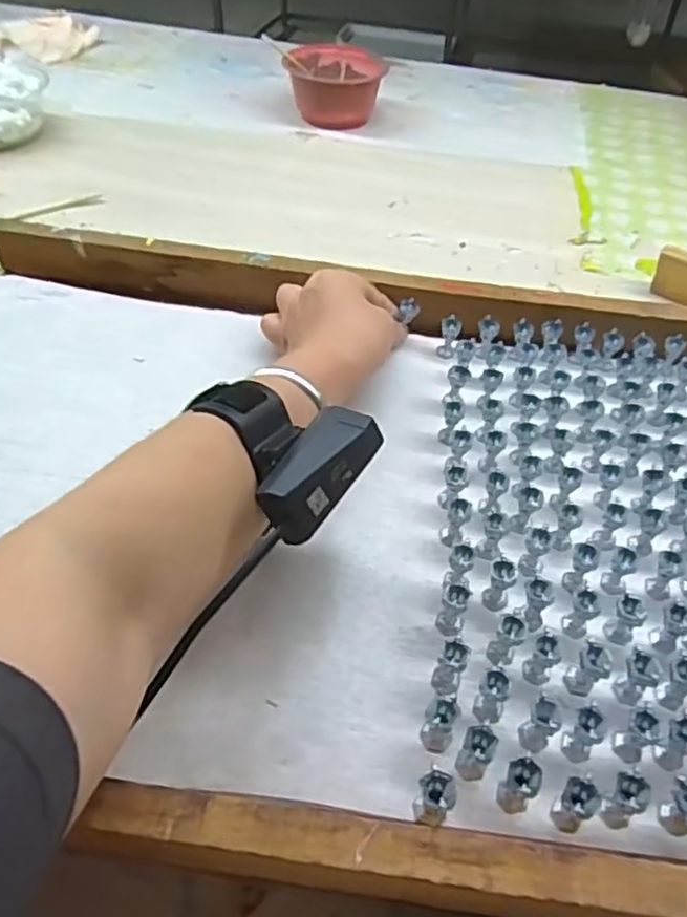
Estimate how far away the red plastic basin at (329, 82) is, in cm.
85.5
